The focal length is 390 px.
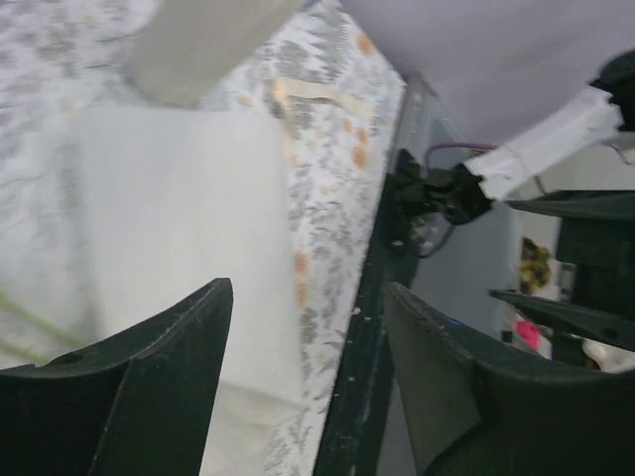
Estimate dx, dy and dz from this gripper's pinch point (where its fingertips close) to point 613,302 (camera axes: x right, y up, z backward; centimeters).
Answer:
(23.5, -2.9, -14.6)

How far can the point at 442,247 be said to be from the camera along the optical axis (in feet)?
2.525

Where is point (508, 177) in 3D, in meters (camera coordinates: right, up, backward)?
(0.289, 0.094, -0.562)

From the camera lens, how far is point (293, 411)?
482 mm

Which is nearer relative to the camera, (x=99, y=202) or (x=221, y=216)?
(x=99, y=202)

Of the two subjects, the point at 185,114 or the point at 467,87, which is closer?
the point at 185,114

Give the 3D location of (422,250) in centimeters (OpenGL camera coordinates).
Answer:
(20.8, -1.6, -72.2)

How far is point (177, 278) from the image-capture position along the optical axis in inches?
15.93

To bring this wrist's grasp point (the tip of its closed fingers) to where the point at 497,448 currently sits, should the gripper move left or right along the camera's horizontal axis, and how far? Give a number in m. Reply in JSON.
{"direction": "right", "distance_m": 0.032}

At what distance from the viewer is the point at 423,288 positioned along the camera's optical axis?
0.712m

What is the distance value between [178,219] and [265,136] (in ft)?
0.554

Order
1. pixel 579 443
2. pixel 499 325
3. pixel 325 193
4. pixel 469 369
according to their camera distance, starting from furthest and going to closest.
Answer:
pixel 499 325 → pixel 325 193 → pixel 469 369 → pixel 579 443

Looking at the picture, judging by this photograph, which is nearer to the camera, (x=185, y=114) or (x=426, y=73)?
(x=185, y=114)

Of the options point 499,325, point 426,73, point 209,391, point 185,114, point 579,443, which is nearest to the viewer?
point 579,443

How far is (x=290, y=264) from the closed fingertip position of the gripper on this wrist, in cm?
36.0

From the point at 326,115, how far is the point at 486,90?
0.405 meters

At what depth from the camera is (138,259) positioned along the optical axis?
0.381 m

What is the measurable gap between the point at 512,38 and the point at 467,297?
49.7cm

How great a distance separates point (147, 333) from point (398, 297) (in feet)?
0.242

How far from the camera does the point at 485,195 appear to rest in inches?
22.81

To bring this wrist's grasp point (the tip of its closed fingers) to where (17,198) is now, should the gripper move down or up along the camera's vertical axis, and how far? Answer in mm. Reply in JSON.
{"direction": "up", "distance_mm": 54}

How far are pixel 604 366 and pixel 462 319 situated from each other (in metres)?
0.267

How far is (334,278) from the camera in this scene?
0.561 meters

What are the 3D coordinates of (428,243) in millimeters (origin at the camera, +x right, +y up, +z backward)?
(225, -4, -739)

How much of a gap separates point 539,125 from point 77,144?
23.15 inches

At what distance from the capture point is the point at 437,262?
75.5 centimetres

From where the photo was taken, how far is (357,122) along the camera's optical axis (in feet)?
2.101
